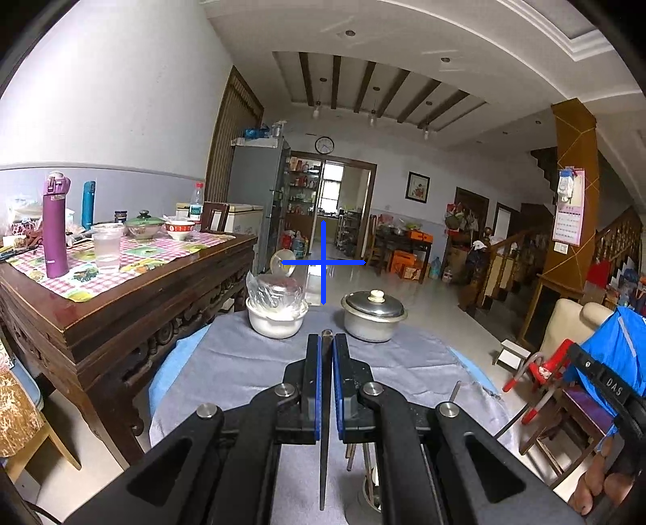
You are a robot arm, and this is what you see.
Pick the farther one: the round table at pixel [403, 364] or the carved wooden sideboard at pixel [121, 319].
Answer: The round table
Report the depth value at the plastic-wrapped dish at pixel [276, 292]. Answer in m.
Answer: Approx. 0.648 m
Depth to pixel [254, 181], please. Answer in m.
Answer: Approx. 2.907 m
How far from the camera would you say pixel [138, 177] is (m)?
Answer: Approx. 1.270 m
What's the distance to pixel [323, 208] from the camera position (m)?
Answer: Approx. 5.113 m
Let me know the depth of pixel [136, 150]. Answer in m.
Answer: Approx. 1.150 m
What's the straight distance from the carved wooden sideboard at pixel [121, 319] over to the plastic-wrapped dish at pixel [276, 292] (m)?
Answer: Approx. 0.399 m
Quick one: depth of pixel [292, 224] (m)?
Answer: Approx. 4.806 m
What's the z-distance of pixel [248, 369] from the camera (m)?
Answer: Approx. 0.523 m
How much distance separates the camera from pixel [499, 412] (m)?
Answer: Approx. 0.433 m
